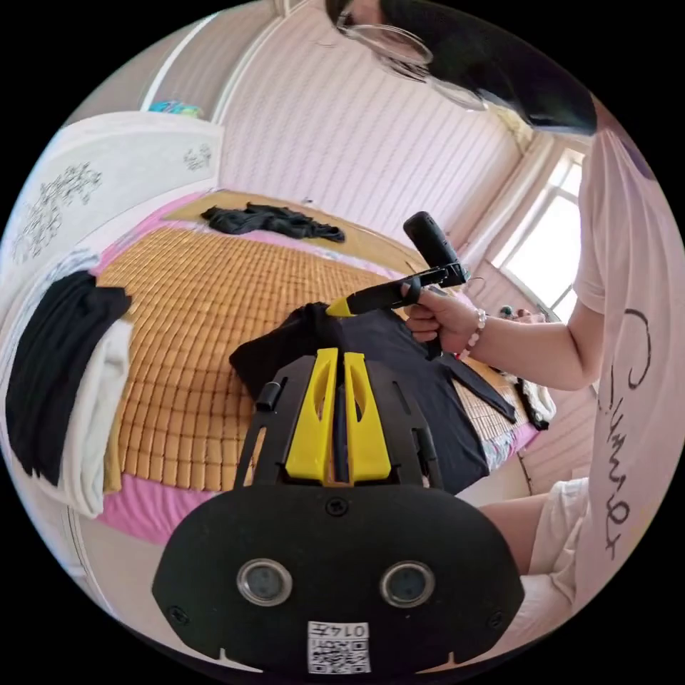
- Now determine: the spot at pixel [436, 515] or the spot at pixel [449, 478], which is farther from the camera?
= spot at pixel [449, 478]
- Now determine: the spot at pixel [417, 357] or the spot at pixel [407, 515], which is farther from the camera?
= spot at pixel [417, 357]
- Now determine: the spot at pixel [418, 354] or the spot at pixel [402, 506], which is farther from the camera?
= spot at pixel [418, 354]
